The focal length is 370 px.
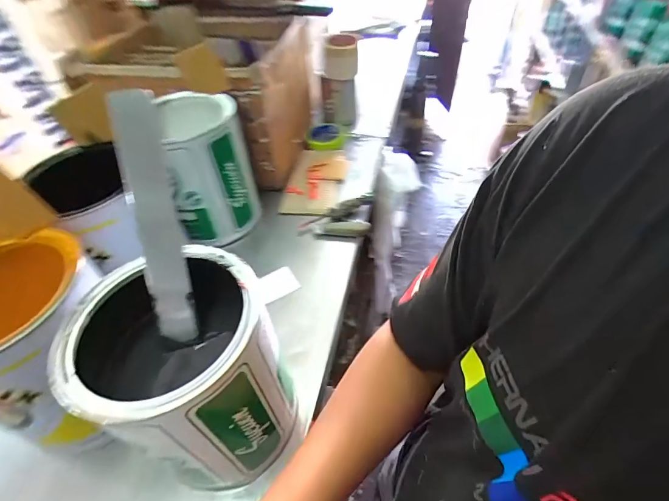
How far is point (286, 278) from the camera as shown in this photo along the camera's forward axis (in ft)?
1.906

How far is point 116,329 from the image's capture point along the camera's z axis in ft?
1.308

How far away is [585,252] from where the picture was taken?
180mm

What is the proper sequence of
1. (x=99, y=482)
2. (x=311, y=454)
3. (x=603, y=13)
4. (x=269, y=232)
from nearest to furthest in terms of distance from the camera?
(x=311, y=454)
(x=99, y=482)
(x=269, y=232)
(x=603, y=13)

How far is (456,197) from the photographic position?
2226 mm

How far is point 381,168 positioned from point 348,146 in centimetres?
10.0

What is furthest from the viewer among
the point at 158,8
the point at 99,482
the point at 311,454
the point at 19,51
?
the point at 19,51

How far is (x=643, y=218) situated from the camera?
0.164 m

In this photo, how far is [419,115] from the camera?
156.8 centimetres

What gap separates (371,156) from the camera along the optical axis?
83.4 centimetres

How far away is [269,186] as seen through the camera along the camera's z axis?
2.322 feet

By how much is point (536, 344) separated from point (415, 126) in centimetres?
151.3

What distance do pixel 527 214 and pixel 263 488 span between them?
1.259 ft

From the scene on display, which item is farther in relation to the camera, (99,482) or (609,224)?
(99,482)

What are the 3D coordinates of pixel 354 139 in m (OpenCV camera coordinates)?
(0.046, -0.251, 0.831)

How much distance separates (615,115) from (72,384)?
38.4cm

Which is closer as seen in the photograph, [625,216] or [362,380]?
[625,216]

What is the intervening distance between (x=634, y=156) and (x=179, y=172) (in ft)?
1.675

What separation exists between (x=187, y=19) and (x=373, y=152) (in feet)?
1.557

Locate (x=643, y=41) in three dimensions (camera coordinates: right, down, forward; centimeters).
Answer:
(86.0, -58.4, 102.4)

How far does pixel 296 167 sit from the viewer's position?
0.756 meters

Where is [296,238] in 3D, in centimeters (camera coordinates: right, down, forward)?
(-6.7, -2.2, 64.8)

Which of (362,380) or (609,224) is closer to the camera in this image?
(609,224)
